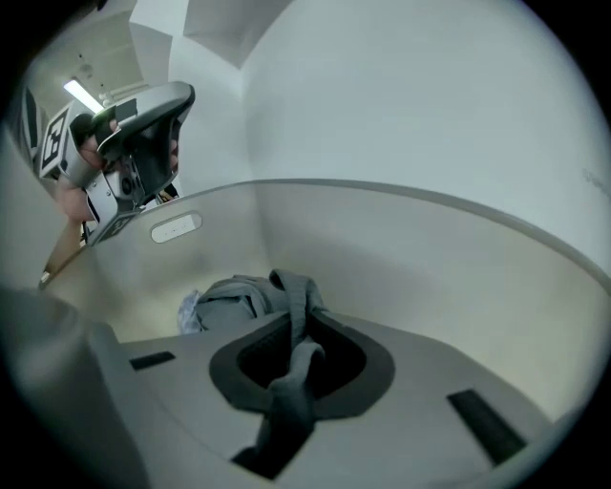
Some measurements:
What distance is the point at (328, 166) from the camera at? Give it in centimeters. About 18.7 centimeters from the camera.
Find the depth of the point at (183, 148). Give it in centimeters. Approximately 24.9 centimeters.
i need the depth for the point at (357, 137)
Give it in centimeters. Roughly 14.0 centimeters from the viewpoint.
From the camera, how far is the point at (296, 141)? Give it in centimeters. Depth: 21.0 centimeters.
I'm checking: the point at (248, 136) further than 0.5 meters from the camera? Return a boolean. False
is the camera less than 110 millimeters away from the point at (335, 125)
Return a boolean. False
